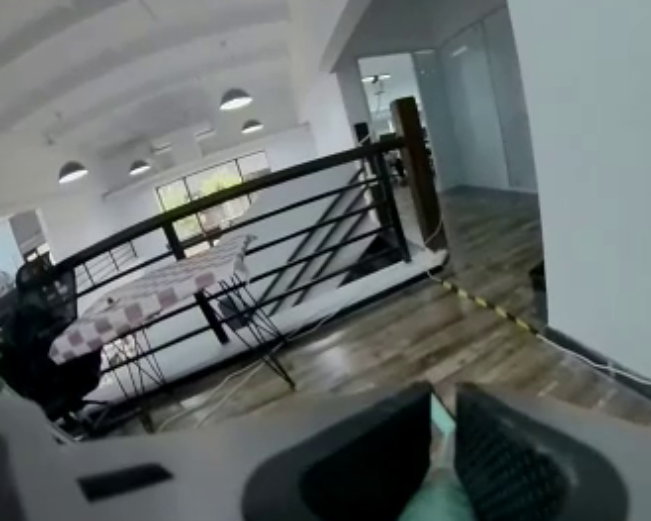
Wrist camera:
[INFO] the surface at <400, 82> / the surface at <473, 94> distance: 1.292 m.
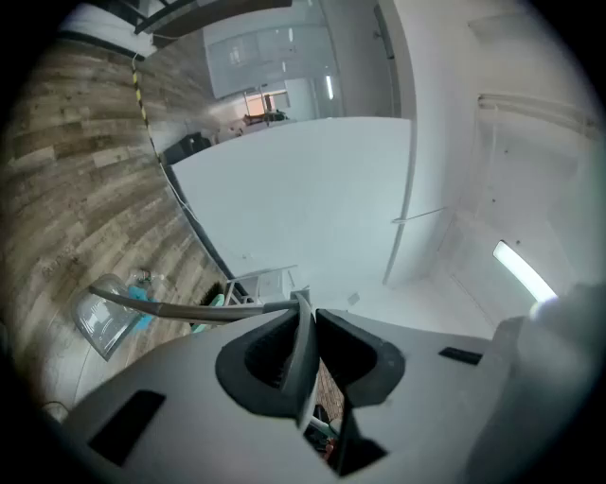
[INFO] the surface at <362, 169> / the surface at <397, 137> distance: 0.450 m.
